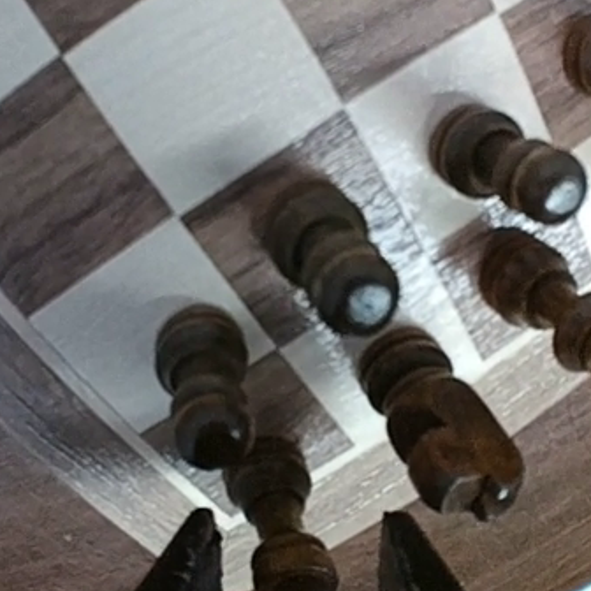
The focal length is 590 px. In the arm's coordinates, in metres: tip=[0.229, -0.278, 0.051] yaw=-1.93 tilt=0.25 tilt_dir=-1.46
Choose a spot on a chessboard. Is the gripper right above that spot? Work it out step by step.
Chessboard: at (43, 58)
Spot straight below the gripper: (302, 537)
Offset right in the picture ≈ -0.035 m
Offset up in the picture ≈ 0.079 m
Picture right, in the arm's axes = (cos(yaw), sin(yaw)) = (cos(-1.93), sin(-1.93)) = (-0.352, -0.936)
Picture up, in the arm's axes = (-sin(yaw), cos(yaw)) = (0.936, -0.352)
Move = offset right * picture right + offset up * picture up = -0.035 * (-0.352, -0.936) + 0.079 * (0.936, -0.352) = (0.086, 0.005) m
Target = tip + move = (0.229, -0.278) + (0.086, 0.005) = (0.315, -0.273) m
Length of the move = sqrt(0.086^2 + 0.005^2) = 0.086 m
Lined up (within 0.02 m)? 0.086 >= 0.02, so no
